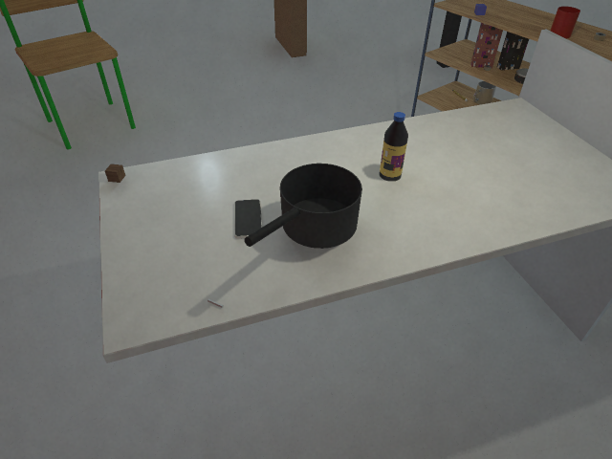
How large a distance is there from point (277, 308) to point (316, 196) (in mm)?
384

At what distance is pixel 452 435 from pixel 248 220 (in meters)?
0.937

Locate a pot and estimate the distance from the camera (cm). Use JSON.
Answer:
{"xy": [316, 196], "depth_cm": 126.5}

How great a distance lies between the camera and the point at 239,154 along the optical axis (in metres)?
1.433

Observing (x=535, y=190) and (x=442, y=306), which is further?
(x=442, y=306)

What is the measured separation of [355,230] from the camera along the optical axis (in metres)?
1.171

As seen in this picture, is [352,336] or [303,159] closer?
[303,159]

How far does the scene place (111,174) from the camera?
1.306 meters

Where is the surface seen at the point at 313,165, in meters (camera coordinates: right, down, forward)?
(0.019, -0.164, 1.198)

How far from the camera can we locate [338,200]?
1255 mm

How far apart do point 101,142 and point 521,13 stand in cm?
223.1

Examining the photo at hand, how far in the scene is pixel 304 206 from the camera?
1.244 metres

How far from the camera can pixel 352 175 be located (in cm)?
116.9

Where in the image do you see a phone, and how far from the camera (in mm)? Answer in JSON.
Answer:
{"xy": [247, 217], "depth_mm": 1202}

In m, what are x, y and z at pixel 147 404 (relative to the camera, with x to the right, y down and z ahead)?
(-0.517, 0.573, 1.514)

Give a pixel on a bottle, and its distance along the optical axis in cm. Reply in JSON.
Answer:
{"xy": [394, 149], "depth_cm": 126.3}

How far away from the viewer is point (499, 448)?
1.420m

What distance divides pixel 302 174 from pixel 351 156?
0.282m

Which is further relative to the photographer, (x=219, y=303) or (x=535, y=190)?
(x=535, y=190)

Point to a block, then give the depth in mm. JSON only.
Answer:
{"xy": [115, 173], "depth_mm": 1301}

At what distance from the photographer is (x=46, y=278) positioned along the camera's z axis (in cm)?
191.3
